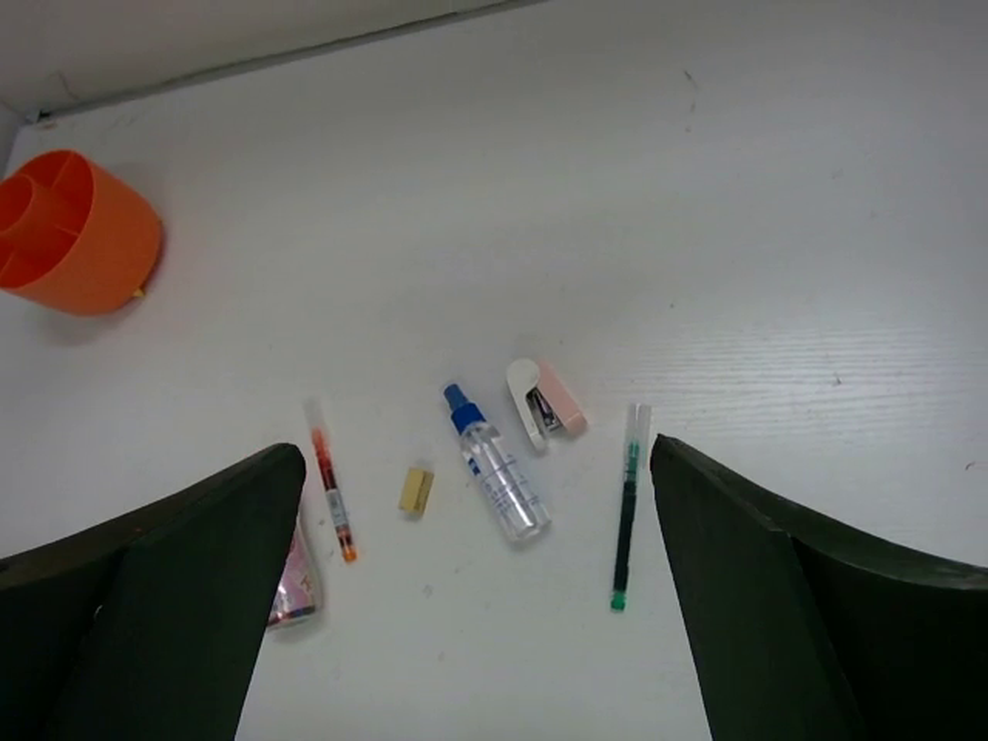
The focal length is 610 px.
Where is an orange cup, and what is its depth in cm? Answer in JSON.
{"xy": [81, 238], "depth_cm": 54.2}
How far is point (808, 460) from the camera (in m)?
0.403
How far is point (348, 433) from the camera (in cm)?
51.0
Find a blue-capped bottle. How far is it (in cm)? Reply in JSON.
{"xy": [519, 510], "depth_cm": 42.0}
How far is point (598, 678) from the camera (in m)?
0.402
